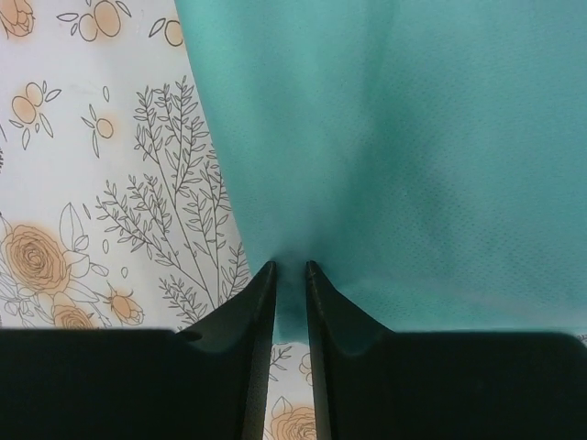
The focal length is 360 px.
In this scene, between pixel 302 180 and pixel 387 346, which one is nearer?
pixel 387 346

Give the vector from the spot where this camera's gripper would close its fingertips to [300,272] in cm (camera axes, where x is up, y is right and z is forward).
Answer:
(-0.1, 0.4, 0.0)

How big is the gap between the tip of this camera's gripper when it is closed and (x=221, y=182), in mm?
47

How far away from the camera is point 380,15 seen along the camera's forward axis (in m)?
0.11

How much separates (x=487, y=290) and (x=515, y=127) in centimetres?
5.7

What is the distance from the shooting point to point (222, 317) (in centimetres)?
8.8

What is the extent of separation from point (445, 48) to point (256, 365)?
0.352 ft

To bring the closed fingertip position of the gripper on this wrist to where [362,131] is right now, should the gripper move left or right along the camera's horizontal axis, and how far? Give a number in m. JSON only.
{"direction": "right", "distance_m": 0.026}

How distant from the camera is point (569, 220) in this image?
0.12 metres

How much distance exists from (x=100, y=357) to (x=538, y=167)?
5.16 inches

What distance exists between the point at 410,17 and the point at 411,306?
101 millimetres

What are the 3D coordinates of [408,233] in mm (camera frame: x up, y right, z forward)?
(-3, 41, 130)

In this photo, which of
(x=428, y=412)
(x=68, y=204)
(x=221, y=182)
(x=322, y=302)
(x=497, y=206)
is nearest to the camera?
(x=428, y=412)

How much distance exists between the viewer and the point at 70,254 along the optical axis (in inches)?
7.17

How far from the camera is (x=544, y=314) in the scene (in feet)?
0.43

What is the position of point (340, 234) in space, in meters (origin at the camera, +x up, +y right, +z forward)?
(-0.004, 0.018, 0.140)

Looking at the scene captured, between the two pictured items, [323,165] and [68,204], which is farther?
[68,204]

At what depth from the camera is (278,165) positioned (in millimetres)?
139

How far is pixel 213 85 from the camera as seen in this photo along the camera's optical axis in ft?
0.45

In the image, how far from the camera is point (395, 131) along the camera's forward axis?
123 mm

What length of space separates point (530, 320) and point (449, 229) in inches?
1.93

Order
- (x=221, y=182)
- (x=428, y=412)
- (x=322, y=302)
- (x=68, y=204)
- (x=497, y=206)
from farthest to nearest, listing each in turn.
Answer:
(x=68, y=204) > (x=221, y=182) > (x=497, y=206) > (x=322, y=302) > (x=428, y=412)

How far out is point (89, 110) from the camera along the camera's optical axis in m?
0.15

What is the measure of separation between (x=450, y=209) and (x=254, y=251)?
0.08 m

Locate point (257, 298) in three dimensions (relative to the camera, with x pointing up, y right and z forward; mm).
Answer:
(-21, -10, 102)

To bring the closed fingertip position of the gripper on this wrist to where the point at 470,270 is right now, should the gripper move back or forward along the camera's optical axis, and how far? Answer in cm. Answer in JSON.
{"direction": "back", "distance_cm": 2.0}

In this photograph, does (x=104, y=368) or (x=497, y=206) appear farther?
(x=497, y=206)
